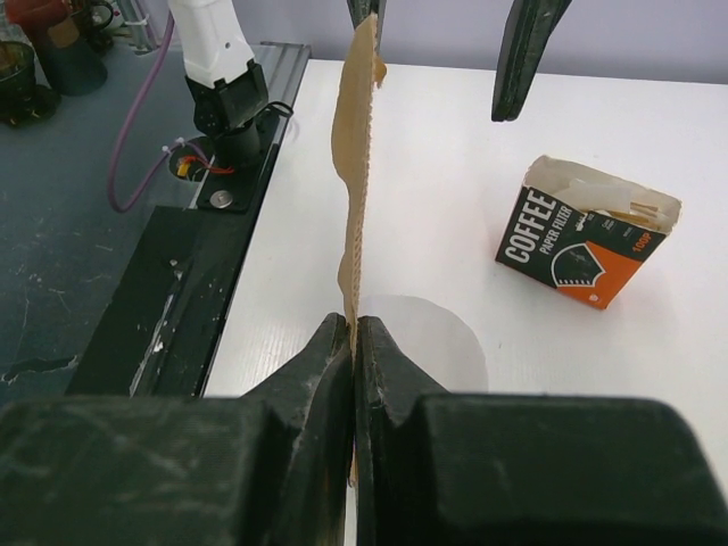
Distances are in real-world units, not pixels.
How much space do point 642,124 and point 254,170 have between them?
0.580 metres

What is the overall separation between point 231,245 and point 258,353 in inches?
5.92

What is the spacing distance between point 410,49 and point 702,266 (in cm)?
54.6

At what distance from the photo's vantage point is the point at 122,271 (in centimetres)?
53.3

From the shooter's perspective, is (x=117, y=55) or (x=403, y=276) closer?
(x=403, y=276)

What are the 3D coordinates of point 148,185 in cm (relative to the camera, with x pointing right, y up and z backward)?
(-29.2, 11.4, -60.9)

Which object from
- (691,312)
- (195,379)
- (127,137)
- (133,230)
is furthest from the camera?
(127,137)

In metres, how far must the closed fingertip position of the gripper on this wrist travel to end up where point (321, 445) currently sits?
0.103

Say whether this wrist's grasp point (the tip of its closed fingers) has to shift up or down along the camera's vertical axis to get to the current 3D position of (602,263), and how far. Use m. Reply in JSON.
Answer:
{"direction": "up", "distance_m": 0.025}

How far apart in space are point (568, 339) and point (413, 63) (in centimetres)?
54.8

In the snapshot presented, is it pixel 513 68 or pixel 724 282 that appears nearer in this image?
pixel 513 68

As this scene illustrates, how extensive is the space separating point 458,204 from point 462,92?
0.240 meters

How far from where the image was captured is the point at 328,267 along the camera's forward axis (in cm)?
53.4

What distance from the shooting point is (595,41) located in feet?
2.336

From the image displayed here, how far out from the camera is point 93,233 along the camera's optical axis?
0.566 m

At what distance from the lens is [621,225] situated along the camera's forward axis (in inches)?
15.98

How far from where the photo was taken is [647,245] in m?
0.407

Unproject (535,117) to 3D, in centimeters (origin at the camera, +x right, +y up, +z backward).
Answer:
(26.6, 23.2, -68.0)

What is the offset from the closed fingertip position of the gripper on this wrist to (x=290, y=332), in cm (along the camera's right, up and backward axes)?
(-7.5, -5.1, -33.9)

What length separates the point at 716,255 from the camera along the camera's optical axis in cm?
53.7

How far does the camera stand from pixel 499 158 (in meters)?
0.631

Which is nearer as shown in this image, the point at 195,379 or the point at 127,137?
the point at 195,379

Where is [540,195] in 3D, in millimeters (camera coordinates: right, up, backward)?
(174, 72, -430)

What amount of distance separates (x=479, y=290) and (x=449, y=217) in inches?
4.35

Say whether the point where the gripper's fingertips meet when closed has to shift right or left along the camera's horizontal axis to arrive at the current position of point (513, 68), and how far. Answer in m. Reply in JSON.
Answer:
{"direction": "right", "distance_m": 0.053}

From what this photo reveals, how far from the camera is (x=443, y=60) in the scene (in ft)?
2.524

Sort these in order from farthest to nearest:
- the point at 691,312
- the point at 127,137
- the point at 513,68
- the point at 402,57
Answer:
the point at 402,57
the point at 127,137
the point at 691,312
the point at 513,68
